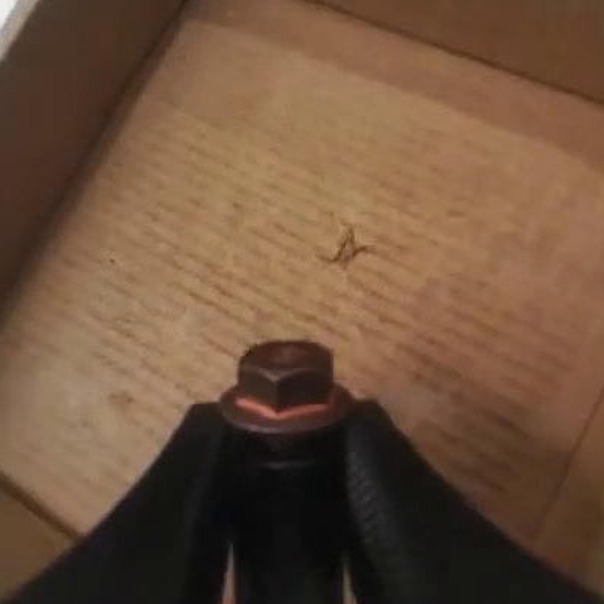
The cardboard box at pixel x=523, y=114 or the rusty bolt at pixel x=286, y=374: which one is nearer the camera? The rusty bolt is closest.
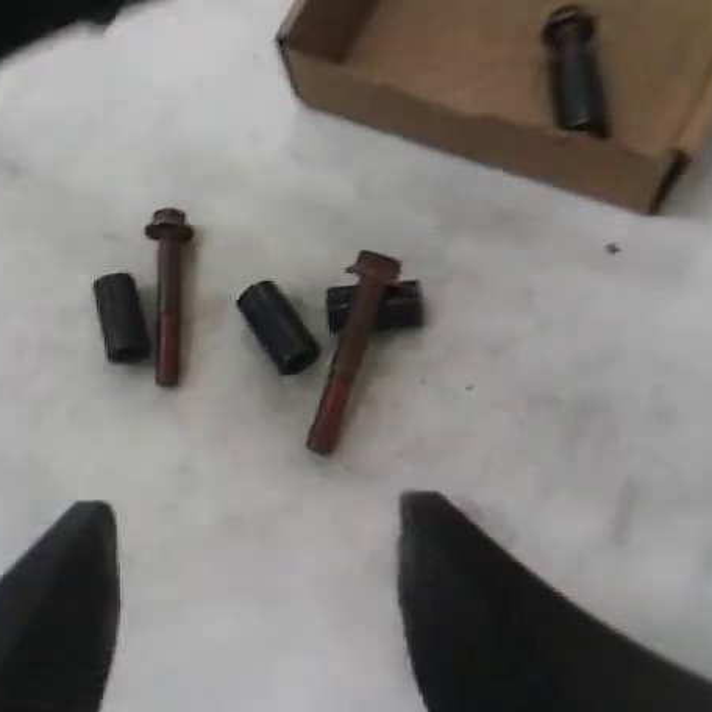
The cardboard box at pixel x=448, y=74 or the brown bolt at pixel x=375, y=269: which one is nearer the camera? The brown bolt is closest.
